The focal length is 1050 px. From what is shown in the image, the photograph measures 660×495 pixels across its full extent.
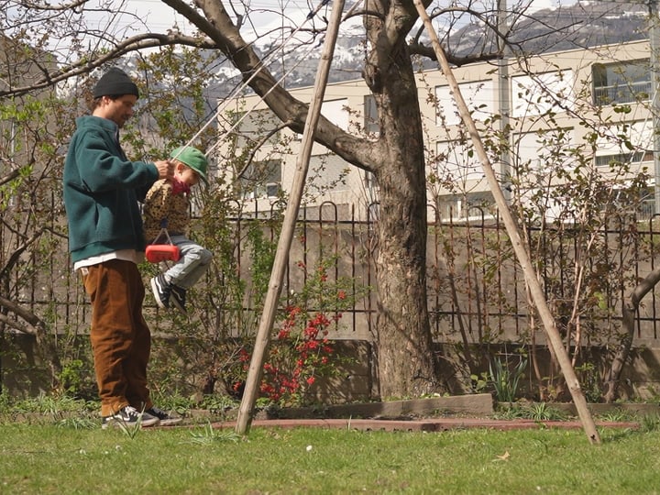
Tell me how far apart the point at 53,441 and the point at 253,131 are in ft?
14.4

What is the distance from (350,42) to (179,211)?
3724mm

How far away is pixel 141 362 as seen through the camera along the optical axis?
6.86 m

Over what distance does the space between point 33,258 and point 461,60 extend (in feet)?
13.8

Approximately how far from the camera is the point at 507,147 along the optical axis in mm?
9645

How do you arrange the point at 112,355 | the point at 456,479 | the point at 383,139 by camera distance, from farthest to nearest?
the point at 383,139, the point at 112,355, the point at 456,479

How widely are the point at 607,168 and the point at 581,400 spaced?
450 cm

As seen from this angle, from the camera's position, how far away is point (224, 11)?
885 centimetres

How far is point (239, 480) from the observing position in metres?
4.84

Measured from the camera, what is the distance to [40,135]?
30.2 feet

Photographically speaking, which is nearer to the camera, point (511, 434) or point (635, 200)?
point (511, 434)

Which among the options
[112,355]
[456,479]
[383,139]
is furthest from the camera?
[383,139]

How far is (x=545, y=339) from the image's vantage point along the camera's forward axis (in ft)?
31.9

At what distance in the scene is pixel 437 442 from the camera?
614 centimetres

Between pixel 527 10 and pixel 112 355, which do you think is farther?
pixel 527 10

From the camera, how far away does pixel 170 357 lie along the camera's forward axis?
9405mm

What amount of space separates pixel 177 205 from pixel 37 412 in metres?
2.24

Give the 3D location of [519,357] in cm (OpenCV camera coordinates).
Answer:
(187, 108, 1030)

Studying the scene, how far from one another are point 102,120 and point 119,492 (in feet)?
9.31

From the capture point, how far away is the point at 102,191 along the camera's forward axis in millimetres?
6335

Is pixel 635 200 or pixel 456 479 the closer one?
pixel 456 479

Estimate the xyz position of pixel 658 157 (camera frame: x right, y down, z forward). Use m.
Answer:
(3.26, -0.90, 10.31)

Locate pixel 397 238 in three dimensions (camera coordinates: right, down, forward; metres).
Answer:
(0.58, -0.07, 8.96)
